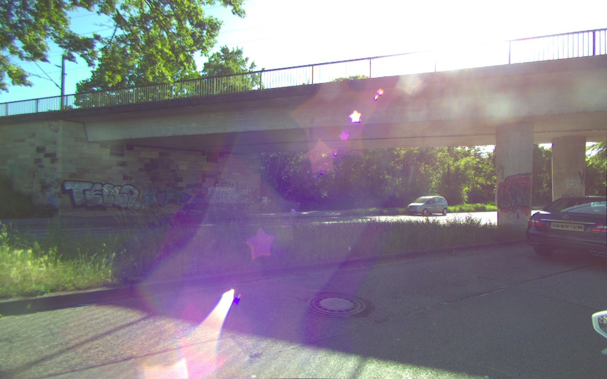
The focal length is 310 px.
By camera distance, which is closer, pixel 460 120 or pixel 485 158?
pixel 460 120

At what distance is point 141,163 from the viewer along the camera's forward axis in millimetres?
20578

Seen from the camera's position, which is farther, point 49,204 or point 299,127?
point 49,204

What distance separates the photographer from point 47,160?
61.4ft

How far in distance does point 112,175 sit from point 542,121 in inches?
923

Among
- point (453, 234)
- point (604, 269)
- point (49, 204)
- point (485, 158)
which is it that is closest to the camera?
point (604, 269)

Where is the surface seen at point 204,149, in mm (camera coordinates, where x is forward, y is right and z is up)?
(22672, -7422, 2985)

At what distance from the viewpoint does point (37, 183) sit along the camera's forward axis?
1899 centimetres

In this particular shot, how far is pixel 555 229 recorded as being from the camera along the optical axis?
5681 millimetres

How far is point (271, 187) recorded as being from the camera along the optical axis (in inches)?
1199

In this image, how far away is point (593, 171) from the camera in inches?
2246

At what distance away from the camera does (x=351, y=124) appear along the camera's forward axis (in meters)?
14.5

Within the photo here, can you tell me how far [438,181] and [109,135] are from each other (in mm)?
41468

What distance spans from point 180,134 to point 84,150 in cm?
675

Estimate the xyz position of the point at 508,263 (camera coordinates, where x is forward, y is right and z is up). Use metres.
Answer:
(6.56, 4.27, -1.45)

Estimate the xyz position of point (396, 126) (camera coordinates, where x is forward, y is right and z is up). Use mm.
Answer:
(14722, 4314, 2974)

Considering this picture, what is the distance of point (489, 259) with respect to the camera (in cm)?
697

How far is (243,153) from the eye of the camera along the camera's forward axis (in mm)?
24194

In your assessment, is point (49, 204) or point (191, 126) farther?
point (49, 204)

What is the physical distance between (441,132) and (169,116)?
14553 millimetres

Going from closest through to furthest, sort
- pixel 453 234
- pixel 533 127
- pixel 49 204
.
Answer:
pixel 453 234 → pixel 533 127 → pixel 49 204

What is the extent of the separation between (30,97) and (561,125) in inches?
1138

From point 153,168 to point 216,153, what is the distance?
4423mm
